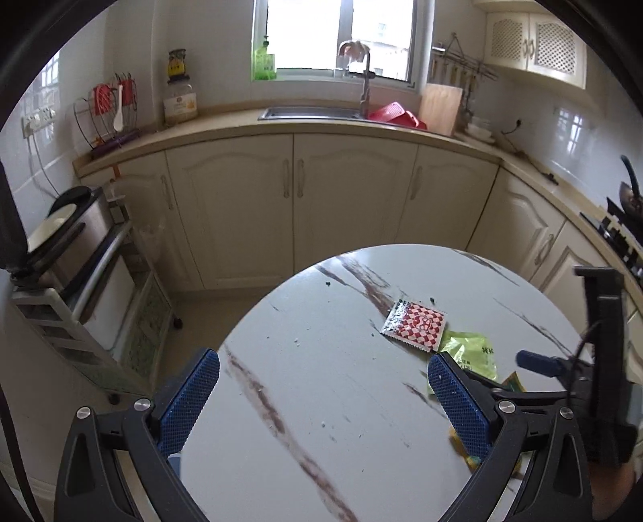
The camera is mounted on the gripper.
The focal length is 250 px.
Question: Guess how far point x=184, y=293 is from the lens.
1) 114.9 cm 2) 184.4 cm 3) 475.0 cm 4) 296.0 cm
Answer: 1

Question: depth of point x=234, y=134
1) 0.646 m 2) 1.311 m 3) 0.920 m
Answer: 1

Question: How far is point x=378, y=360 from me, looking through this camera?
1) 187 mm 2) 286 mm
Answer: 2

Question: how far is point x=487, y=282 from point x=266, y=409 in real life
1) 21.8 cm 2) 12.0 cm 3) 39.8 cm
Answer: 3

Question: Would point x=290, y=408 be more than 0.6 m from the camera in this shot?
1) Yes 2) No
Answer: 2

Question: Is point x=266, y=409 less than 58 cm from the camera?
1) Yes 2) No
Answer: 1

